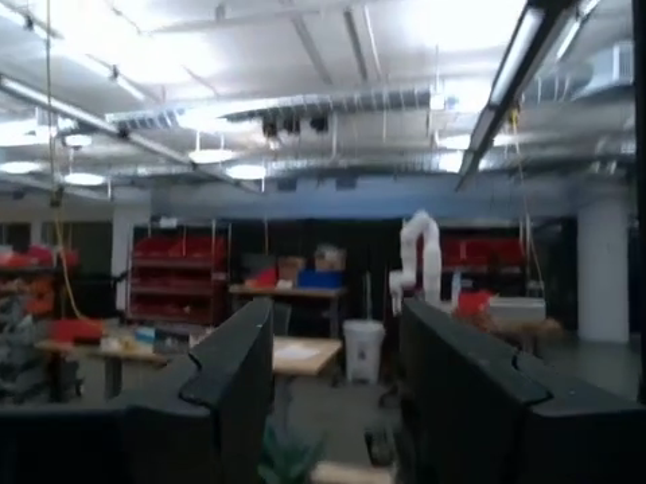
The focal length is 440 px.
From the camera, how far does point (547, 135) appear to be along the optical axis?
5133mm

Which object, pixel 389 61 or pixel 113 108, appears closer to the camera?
pixel 389 61

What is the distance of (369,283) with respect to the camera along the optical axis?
19.193 feet

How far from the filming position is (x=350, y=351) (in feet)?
18.091

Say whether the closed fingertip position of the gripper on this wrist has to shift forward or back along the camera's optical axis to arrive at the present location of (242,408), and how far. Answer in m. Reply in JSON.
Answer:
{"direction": "back", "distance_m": 0.037}

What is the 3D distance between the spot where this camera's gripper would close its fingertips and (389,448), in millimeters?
674

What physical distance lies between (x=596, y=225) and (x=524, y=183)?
3.344ft

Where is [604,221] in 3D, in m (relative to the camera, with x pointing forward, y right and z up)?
(5.642, 3.539, 0.261)

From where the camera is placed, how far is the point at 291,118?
16.289 ft

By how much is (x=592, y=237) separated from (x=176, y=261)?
5.529m

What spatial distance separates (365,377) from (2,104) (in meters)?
5.222

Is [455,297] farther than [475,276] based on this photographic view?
No

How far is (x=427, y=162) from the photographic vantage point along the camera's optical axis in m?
5.714

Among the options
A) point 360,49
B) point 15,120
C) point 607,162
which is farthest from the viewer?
point 607,162

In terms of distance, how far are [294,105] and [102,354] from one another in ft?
10.269

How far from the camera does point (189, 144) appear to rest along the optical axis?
5683 mm

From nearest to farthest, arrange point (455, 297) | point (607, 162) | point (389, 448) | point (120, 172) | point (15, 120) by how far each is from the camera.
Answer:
point (389, 448), point (455, 297), point (15, 120), point (607, 162), point (120, 172)

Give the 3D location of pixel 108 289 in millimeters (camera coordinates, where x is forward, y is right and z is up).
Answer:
(3616, -1841, -409)

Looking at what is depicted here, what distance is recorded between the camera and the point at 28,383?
9.885 ft

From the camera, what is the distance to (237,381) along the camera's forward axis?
0.068 metres

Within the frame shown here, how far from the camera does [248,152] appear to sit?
579.0 cm

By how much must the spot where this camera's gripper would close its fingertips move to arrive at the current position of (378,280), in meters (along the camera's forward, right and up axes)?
(5.724, 0.727, -0.490)

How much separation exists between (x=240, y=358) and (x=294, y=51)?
4233mm

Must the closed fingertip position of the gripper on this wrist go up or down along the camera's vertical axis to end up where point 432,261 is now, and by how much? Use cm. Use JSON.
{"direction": "down", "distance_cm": 9.4}

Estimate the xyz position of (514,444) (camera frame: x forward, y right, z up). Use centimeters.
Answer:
(6.1, 2.7, -2.8)

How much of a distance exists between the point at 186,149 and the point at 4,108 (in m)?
2.048

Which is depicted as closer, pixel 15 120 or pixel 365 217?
pixel 15 120
